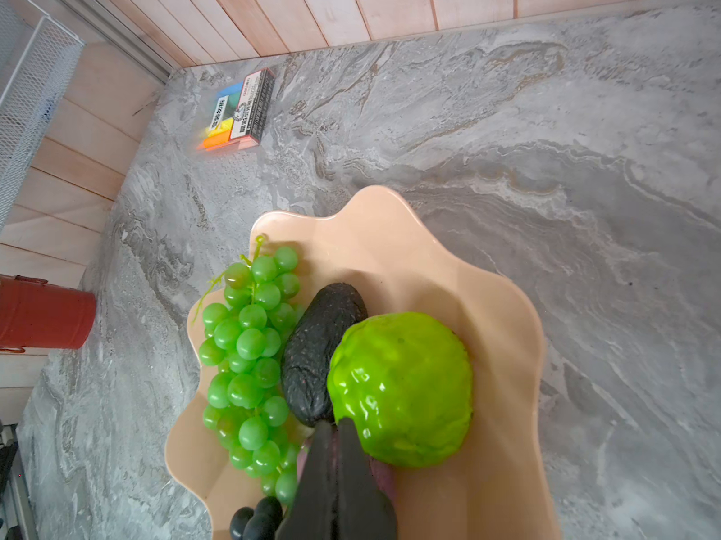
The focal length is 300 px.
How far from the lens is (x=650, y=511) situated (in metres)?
0.156

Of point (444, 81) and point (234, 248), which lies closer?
point (444, 81)

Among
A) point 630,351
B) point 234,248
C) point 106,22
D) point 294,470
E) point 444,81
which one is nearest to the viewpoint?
point 630,351

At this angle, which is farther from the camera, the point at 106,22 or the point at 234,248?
the point at 106,22

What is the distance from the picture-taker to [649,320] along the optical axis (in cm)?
17.2

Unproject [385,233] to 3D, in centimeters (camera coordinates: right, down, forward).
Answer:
(1.5, -2.3, 20.2)

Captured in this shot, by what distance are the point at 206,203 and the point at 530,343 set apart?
39.6 centimetres

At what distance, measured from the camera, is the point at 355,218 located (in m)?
0.209

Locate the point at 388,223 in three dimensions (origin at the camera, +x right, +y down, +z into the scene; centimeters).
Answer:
(1.6, -2.8, 19.4)

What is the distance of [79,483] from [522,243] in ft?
1.919

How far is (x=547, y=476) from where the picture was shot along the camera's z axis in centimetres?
17.4

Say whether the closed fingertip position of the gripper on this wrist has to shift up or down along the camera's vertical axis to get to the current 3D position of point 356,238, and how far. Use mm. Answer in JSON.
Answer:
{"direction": "up", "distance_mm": 71}

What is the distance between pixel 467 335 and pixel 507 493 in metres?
0.067

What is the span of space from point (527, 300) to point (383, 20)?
0.313 m

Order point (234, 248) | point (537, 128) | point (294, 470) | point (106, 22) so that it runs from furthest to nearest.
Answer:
point (106, 22) → point (234, 248) → point (537, 128) → point (294, 470)

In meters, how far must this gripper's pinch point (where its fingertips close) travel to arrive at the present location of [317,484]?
0.029

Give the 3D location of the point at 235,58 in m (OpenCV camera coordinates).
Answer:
(-0.203, -0.319, 0.467)

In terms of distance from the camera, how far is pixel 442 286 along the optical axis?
18.1 cm

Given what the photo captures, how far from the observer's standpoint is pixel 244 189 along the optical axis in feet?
1.181

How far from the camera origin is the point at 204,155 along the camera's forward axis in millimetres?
423

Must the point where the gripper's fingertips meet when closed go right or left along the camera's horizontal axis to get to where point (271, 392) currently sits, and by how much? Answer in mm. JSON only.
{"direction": "left", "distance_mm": 55}

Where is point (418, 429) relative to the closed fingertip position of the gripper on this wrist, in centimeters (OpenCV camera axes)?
(3.4, 1.8, 4.6)

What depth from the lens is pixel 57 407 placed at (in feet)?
1.493

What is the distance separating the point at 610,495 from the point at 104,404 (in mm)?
537

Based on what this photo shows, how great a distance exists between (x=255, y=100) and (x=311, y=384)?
13.07 inches

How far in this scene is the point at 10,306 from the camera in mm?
381

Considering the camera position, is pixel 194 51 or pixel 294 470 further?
pixel 194 51
